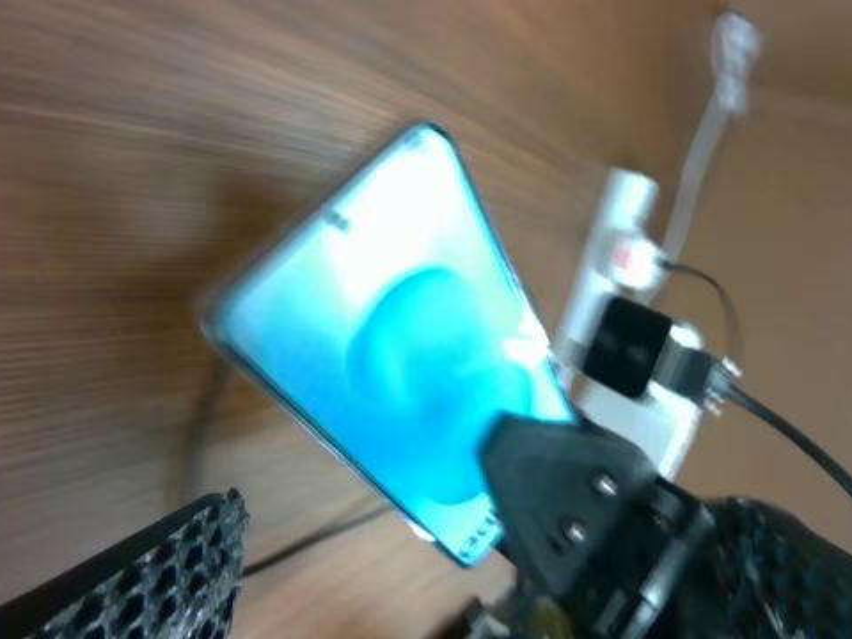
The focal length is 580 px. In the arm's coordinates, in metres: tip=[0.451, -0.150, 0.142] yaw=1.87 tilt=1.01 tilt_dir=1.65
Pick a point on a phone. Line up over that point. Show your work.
Phone: at (373, 318)
Going straight down, the gripper lands at: (35, 263)
Gap right in the image ~ 0.032 m
Gap up in the image ~ 0.002 m
Image right, in the arm's axes = (cos(yaw), sin(yaw)) = (cos(1.87), sin(1.87)) = (-0.295, 0.956)
Image up, in the arm's axes = (-sin(yaw), cos(yaw)) = (-0.956, -0.295)
Move = gap right * image right + gap up * image up = 0.032 * (-0.295, 0.956) + 0.002 * (-0.956, -0.295) = (-0.011, 0.030) m
Goal = tip + move = (0.451, -0.150) + (-0.011, 0.030) = (0.440, -0.120) m
Length of the move = sqrt((-0.011)**2 + 0.030**2) = 0.032 m
Lined up already (within 0.02 m)? 0.032 >= 0.02, so no
